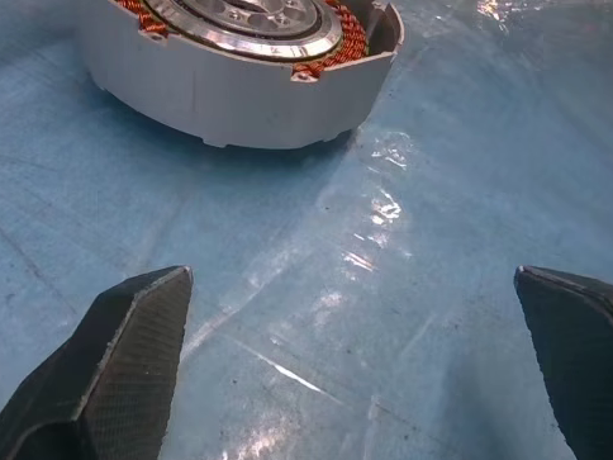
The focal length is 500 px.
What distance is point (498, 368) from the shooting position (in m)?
0.119

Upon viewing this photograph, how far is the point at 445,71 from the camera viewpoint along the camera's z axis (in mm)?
218

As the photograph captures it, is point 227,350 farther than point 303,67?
No

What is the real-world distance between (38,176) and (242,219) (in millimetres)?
49

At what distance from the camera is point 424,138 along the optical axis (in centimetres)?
17.7

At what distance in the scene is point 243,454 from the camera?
0.090 meters

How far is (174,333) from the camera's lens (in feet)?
0.296

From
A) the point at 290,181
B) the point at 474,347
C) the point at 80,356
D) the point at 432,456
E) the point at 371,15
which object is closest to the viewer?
the point at 80,356

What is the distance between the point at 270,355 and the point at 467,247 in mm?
71

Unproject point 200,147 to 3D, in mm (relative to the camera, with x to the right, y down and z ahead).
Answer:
(-29, -23, 141)

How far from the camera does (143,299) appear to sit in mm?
77

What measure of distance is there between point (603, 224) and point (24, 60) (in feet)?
0.633

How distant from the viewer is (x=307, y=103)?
0.126 metres

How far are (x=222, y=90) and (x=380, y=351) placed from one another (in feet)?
0.232

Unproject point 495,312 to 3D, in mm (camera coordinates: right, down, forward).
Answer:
(50, 22, 131)

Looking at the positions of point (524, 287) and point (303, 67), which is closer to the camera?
point (524, 287)

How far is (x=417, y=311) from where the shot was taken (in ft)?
0.405

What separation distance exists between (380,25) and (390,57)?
0.034m

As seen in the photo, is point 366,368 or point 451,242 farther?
point 451,242

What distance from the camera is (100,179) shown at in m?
0.123

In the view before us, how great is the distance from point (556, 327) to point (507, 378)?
1.40 inches

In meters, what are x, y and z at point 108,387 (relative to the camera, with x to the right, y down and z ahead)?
(-0.025, 0.020, 0.063)

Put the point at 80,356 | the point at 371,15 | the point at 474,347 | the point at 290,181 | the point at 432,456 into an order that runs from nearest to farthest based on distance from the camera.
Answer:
the point at 80,356
the point at 432,456
the point at 474,347
the point at 290,181
the point at 371,15
